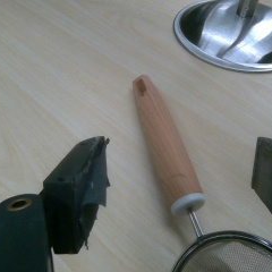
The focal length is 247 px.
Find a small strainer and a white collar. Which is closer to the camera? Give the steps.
Small strainer: at (167, 141), depth ≈ 16.7 cm
White collar: at (187, 203), depth ≈ 14.1 cm
Depths: 14.1 < 16.7
Closer: white collar
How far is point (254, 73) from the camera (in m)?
0.232
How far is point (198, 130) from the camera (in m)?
0.191
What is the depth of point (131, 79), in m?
0.223
